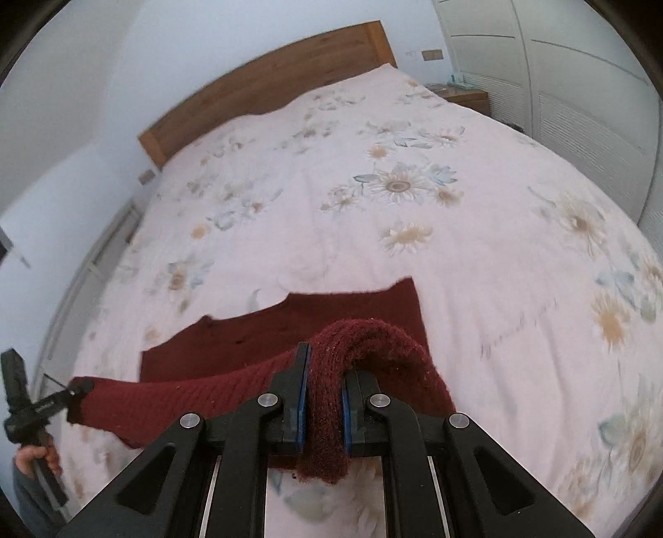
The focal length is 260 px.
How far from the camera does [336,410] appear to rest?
0.082 meters

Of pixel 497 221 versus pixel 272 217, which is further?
pixel 272 217

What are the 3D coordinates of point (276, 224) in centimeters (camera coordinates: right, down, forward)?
(-11.0, -12.9, 54.3)

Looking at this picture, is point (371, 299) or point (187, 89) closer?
point (371, 299)

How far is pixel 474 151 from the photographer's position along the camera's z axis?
478mm

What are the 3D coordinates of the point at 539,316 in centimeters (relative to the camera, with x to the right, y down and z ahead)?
(25.9, 4.0, 23.2)

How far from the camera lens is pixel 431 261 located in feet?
1.114

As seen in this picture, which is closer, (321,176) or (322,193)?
(322,193)

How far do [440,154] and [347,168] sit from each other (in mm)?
239

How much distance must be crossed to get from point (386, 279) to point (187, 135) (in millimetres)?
1772

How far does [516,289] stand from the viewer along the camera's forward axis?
0.265 metres

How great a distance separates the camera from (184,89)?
3.784ft

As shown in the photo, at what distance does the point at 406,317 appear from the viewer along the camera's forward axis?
0.285 metres

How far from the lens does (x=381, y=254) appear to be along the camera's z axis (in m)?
0.381

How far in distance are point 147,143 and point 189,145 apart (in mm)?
417

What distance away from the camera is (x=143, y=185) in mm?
1610

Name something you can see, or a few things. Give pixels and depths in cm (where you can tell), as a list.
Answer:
- sweater [340,314]
- small bedside table [463,97]: 107.8 cm
- white wall [62,123]

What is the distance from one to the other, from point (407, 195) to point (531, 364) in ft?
1.180
